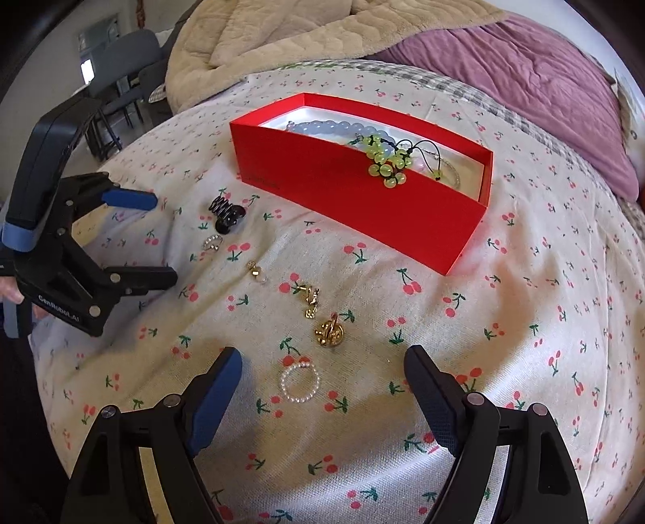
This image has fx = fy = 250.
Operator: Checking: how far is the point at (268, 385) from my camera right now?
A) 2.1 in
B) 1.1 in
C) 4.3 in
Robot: C)
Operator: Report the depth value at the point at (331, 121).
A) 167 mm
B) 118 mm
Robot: A)
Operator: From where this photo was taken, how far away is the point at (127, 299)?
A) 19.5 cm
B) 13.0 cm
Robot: B)
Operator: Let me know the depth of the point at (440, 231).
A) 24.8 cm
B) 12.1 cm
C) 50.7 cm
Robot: B)
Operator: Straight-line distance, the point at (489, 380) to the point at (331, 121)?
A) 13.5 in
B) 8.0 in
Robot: B)
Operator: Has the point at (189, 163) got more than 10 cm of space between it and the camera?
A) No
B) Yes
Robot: B)
